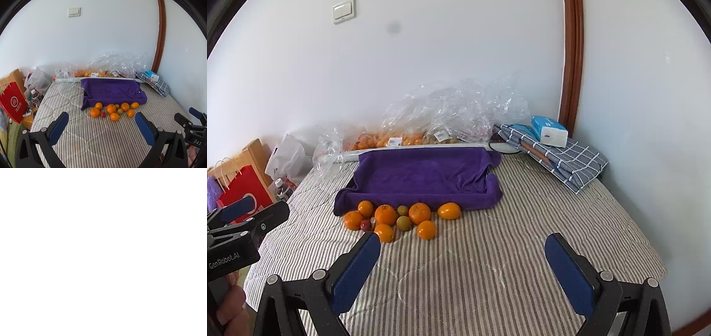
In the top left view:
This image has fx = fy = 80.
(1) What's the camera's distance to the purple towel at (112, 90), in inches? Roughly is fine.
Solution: 18 in.
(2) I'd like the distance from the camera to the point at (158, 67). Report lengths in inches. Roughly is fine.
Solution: 27 in.
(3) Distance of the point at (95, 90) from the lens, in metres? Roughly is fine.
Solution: 0.46 m.
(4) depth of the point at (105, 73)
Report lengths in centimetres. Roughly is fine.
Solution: 60 cm.
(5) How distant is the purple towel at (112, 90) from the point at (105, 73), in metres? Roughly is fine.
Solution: 0.19 m.
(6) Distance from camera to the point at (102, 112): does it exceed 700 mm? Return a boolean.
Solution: False
